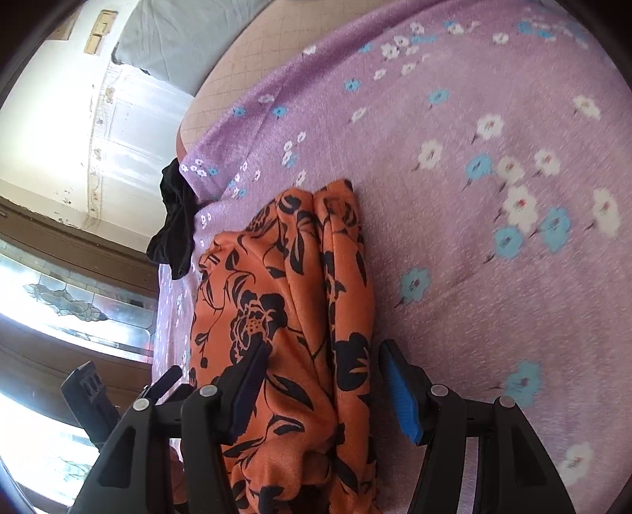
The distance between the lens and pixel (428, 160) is 0.147m.
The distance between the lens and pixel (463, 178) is 0.124m.
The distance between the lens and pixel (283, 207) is 0.170m.
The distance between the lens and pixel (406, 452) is 0.104m.
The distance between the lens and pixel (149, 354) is 0.983m.
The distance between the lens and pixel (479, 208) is 0.113m.
